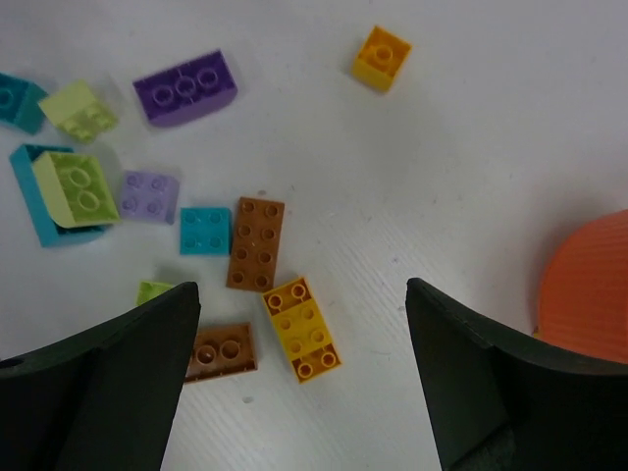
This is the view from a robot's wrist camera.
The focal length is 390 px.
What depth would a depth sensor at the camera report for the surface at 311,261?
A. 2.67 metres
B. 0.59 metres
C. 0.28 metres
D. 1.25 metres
C
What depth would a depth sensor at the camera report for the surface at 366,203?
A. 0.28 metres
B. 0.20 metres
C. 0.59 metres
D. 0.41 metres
A
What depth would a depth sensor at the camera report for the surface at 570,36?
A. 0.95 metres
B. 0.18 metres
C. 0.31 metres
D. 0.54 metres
C
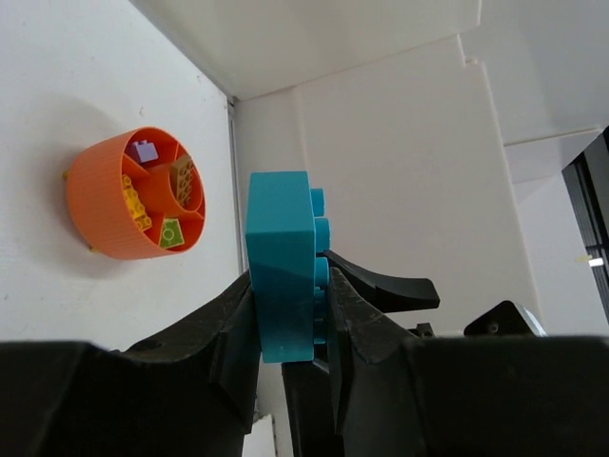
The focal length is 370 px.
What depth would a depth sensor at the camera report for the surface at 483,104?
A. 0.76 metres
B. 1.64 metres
A
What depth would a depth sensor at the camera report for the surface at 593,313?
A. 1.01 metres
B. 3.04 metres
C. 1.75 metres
C
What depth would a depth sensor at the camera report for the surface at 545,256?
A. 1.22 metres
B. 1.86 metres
B
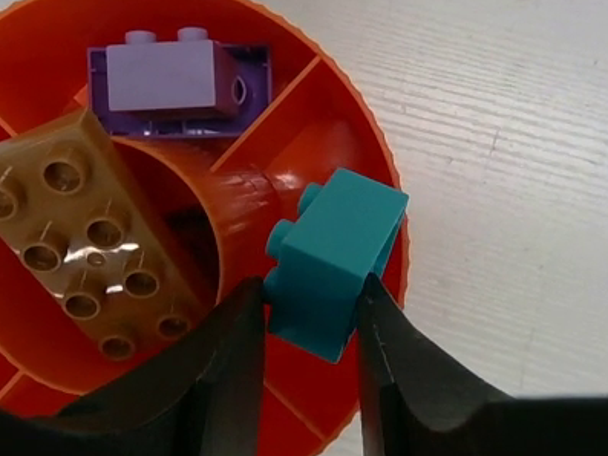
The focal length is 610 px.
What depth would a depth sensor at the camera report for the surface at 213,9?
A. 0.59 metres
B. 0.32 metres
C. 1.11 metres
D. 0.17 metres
D
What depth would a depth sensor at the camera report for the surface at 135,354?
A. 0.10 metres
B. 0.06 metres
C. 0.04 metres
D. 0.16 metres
D
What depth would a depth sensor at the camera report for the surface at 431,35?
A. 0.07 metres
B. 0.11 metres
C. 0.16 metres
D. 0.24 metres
D
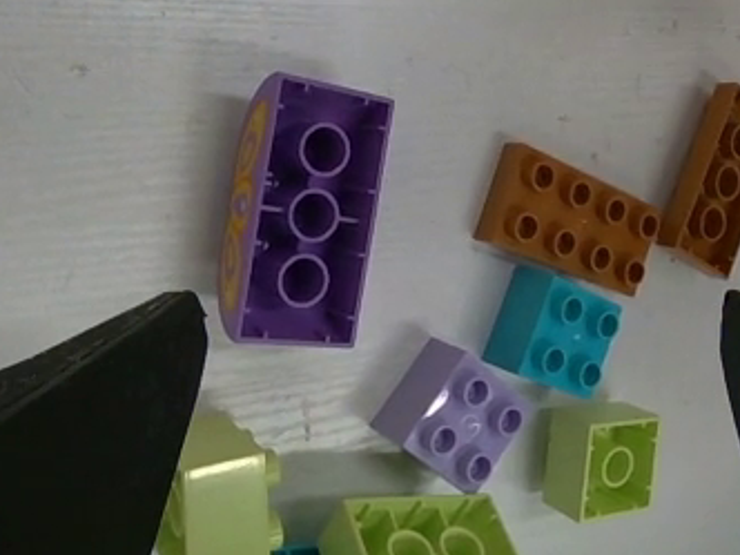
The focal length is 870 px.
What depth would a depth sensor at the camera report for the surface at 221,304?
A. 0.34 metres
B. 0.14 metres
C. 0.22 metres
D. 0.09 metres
C
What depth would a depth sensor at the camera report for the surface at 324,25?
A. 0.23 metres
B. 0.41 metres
A
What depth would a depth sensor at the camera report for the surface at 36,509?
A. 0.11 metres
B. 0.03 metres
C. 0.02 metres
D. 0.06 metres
A
